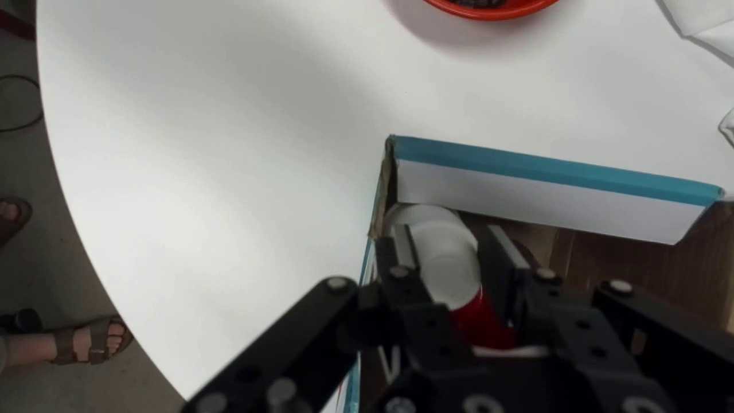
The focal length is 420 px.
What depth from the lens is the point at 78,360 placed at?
1.035 m

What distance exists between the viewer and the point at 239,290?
0.355m

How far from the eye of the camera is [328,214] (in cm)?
34.8

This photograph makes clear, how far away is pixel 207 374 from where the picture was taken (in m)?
0.361

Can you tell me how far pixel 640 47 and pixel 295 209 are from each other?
1.002ft

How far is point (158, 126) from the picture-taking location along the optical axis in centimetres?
34.6

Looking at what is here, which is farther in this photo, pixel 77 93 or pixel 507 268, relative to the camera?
pixel 77 93

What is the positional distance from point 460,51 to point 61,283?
3.774ft

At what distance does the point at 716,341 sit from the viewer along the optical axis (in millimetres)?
100

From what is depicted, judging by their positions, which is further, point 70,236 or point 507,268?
point 70,236

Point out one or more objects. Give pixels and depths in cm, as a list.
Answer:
- white bottle [449,272]: 16.4 cm

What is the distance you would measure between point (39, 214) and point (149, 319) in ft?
3.076

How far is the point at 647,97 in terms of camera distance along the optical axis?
1.107 feet

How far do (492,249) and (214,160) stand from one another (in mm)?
263

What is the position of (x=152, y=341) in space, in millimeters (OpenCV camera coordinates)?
(-183, 115, 360)

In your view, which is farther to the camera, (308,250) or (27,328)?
(27,328)

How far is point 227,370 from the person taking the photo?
0.088 m

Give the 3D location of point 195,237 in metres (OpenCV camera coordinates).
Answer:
(-0.143, 0.025, 0.352)
